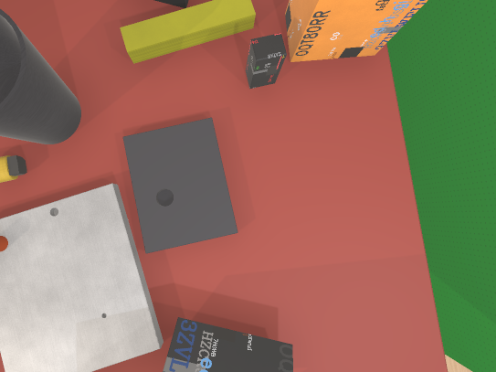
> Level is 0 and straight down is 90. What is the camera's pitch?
83°
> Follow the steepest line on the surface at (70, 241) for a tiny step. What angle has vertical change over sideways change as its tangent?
0°
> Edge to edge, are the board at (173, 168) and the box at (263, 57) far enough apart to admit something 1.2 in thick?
yes
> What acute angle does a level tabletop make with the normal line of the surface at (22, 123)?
6°
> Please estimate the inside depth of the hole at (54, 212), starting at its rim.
0.3 in
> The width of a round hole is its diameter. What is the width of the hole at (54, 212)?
0.3 in
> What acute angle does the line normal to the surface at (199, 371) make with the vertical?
49°
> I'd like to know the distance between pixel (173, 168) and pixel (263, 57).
4.8 in
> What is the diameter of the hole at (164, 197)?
0.6 in
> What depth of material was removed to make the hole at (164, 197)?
0.3 in
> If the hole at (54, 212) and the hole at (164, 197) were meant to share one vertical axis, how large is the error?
3.9 in
